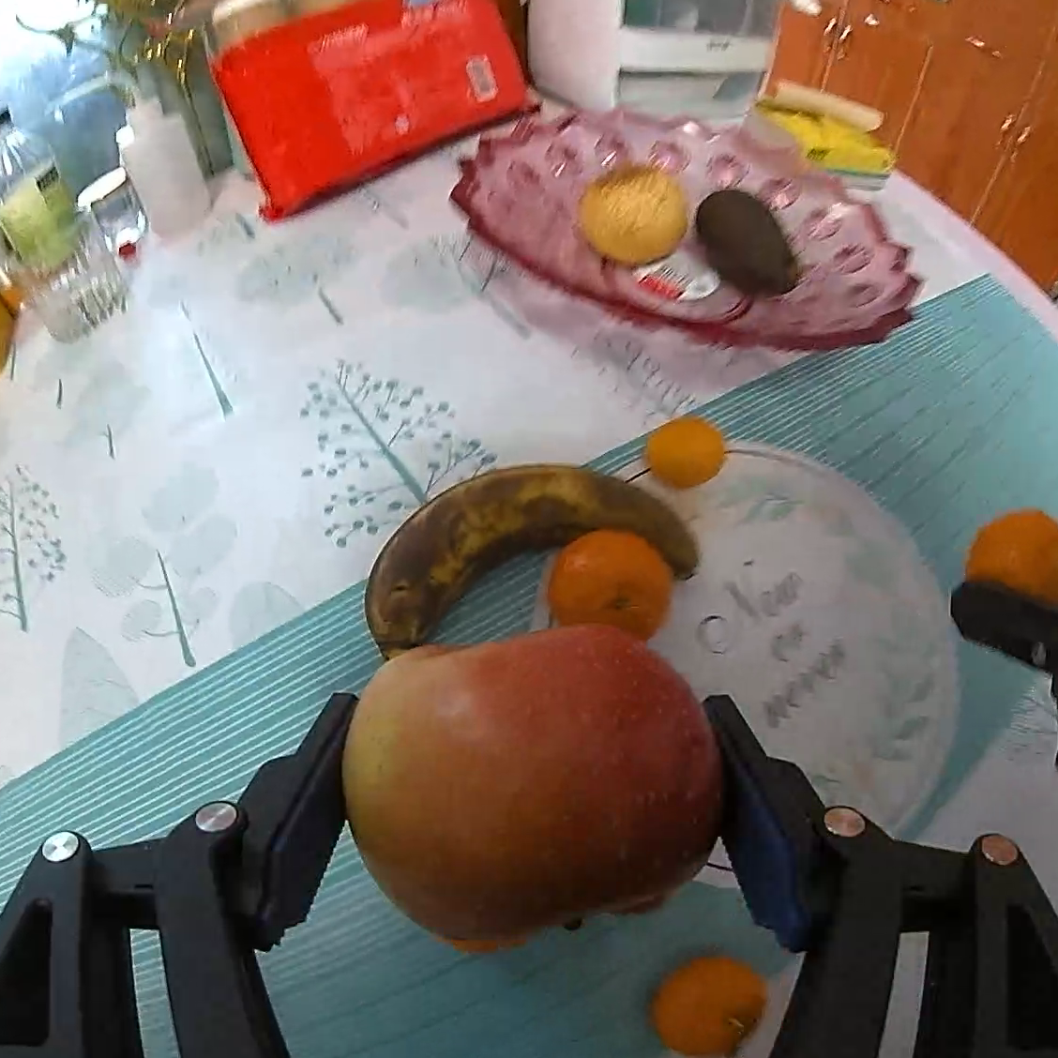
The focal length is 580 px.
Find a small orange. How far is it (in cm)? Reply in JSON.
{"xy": [612, 579], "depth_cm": 19.5}
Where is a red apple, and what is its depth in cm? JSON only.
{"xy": [528, 782], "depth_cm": 7.6}
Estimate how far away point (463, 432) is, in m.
0.272
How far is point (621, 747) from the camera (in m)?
0.080
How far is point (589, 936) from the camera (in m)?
0.175
